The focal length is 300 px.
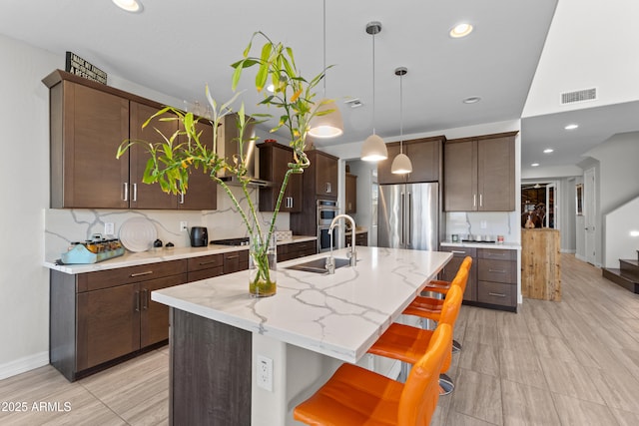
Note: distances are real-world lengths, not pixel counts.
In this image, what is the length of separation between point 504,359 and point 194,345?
261 cm

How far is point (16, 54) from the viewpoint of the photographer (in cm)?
239

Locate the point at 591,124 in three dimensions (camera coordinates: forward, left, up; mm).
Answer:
(4449, -4102, 1340)

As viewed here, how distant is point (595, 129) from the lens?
4.70m

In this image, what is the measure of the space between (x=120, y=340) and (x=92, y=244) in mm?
827

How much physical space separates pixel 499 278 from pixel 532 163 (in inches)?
207

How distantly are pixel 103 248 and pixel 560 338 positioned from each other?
4447mm

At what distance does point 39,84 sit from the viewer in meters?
2.50

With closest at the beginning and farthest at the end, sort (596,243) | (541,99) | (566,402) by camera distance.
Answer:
(566,402), (541,99), (596,243)

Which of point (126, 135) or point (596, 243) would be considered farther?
point (596, 243)

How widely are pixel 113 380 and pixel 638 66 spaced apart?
6269mm

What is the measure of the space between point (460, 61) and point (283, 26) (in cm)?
161

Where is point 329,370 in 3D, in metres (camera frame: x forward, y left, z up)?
(1.41, -0.05, -0.75)

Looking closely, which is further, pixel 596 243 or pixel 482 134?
pixel 596 243

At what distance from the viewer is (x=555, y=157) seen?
270 inches

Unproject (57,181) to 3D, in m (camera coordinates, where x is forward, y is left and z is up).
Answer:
(2.44, 2.17, 0.26)

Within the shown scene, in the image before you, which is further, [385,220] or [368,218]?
[368,218]

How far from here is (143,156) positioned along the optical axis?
9.50 feet

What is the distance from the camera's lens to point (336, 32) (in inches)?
88.0

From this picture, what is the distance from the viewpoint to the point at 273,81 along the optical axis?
1098 millimetres

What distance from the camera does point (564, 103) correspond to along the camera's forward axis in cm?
388

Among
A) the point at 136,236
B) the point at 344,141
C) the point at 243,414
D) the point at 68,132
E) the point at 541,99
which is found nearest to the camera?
the point at 243,414

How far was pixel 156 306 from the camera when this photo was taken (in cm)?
268
